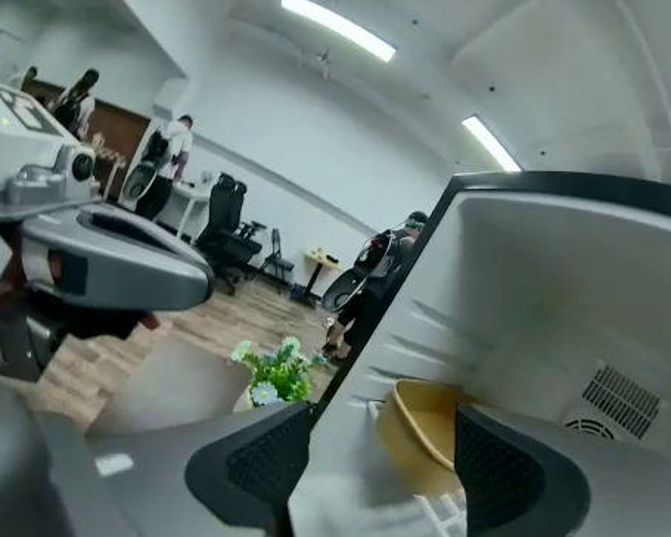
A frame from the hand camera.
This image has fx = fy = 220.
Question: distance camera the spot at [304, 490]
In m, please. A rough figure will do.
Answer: 0.21 m.

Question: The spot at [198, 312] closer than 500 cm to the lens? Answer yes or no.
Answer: Yes.

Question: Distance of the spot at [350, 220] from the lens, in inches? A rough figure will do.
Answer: 132 in.

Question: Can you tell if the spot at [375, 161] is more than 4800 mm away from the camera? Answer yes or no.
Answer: No.

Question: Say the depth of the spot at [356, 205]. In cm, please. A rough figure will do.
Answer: 330 cm.

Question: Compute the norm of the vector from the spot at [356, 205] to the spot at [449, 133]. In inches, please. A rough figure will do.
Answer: 68 in.

